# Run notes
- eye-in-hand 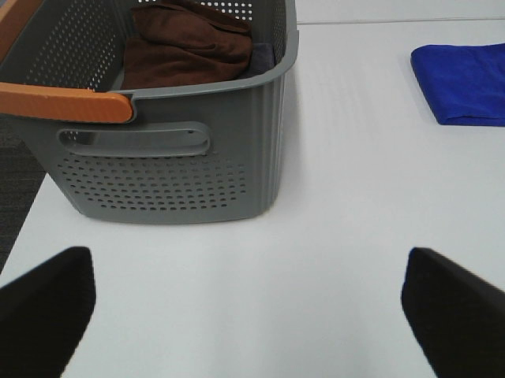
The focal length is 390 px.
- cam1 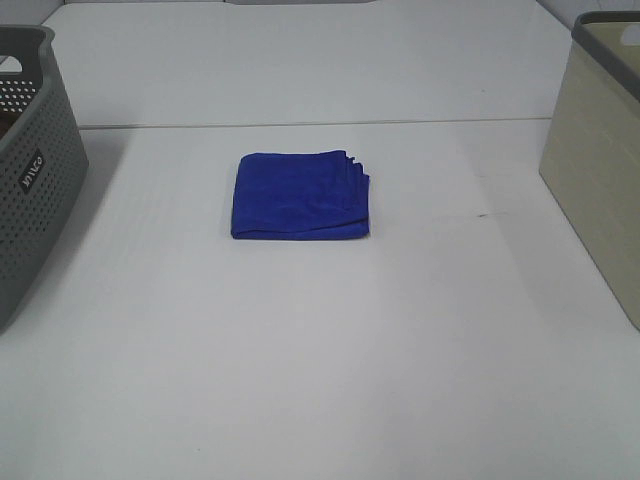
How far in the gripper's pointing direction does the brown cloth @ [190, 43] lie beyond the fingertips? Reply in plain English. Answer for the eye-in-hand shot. Counting only the direction the gripper points, the brown cloth @ [190, 43] is ahead of the jaw tips by 43.6 centimeters.
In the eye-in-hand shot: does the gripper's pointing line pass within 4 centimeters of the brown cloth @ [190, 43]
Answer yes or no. no
